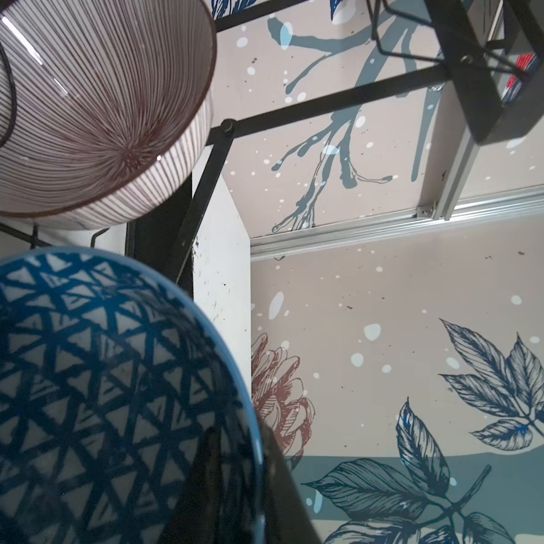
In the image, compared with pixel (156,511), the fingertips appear higher.
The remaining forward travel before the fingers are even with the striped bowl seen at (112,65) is 0.121 m.
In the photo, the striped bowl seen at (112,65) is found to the left of the gripper.
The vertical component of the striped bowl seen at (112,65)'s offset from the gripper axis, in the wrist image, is 0.104 m up.
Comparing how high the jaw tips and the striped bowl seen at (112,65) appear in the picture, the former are lower.
